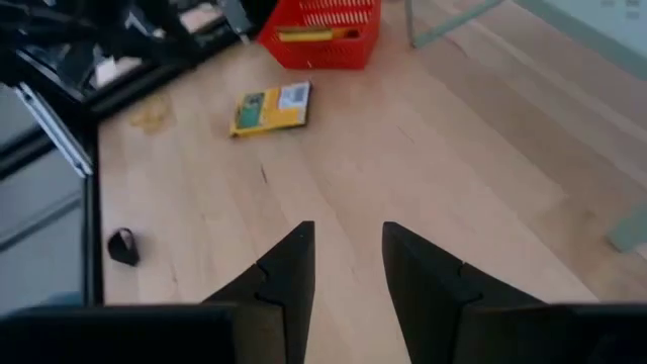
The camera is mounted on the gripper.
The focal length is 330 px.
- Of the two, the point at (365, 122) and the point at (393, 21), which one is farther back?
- The point at (393, 21).
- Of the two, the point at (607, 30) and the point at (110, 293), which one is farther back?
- The point at (110, 293).
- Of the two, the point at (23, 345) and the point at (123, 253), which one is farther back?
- The point at (123, 253).
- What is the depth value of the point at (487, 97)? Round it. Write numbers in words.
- Thirty-six centimetres.
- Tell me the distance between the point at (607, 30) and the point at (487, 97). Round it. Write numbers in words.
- Eighteen centimetres.
